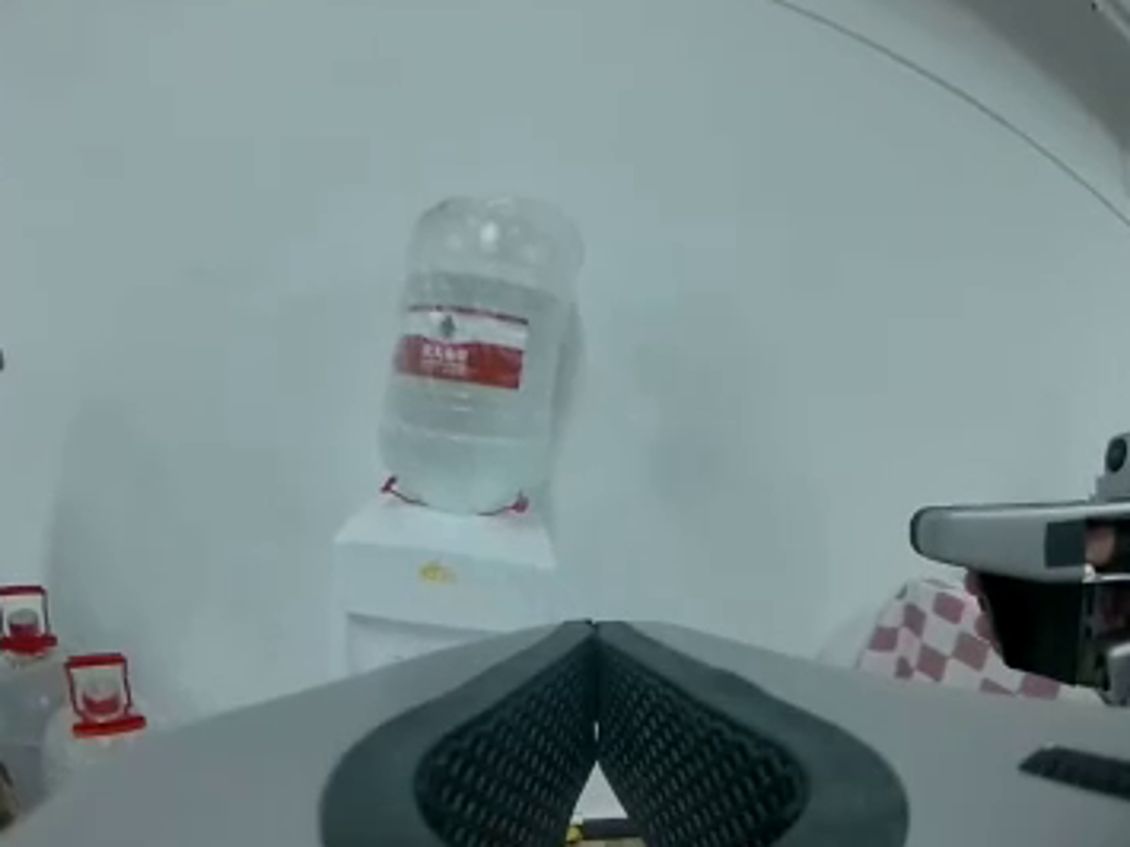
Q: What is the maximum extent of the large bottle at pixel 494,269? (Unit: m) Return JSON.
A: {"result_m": 0.440}
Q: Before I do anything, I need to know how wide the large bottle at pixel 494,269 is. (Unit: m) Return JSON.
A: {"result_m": 0.225}
